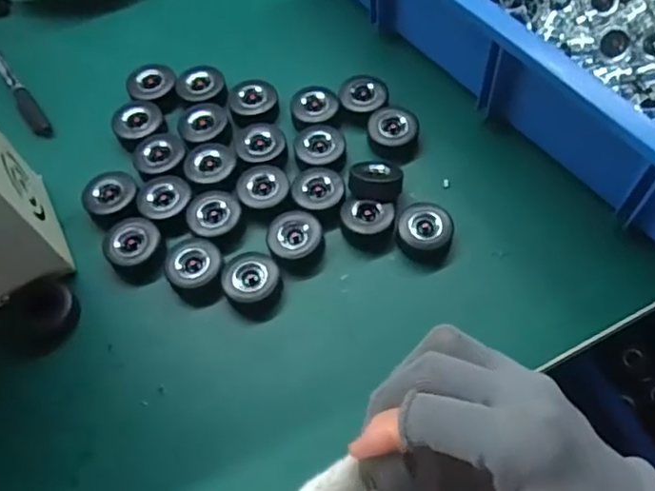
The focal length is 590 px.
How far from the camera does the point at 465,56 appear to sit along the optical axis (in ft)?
1.387

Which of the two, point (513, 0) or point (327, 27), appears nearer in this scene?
point (513, 0)

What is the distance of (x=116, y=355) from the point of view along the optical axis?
38.0cm

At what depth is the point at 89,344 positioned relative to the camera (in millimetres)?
381

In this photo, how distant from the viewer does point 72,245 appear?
0.418 metres

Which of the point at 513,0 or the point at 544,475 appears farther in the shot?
the point at 513,0

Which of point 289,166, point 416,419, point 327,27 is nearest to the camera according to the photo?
point 416,419

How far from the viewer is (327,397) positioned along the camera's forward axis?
0.359 metres

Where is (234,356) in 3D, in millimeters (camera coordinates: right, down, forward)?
(-59, 71, 382)

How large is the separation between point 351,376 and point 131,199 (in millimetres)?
196

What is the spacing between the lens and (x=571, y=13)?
411 millimetres

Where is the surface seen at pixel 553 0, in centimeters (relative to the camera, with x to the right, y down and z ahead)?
(15.8, -17.1, 40.7)

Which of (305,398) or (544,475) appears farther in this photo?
(305,398)

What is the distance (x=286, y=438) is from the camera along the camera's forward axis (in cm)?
35.6

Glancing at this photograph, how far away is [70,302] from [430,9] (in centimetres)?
31.4

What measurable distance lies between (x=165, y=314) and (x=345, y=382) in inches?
5.04

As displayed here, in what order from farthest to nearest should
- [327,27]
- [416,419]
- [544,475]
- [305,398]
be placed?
[327,27] > [305,398] > [416,419] > [544,475]

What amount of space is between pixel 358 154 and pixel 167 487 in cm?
25.7

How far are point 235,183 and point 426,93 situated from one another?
0.574 ft

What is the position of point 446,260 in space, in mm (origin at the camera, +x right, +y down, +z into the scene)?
(81, 10, 399)

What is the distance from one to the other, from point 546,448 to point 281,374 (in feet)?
0.581

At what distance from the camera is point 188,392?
372 mm

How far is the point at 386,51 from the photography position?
506mm
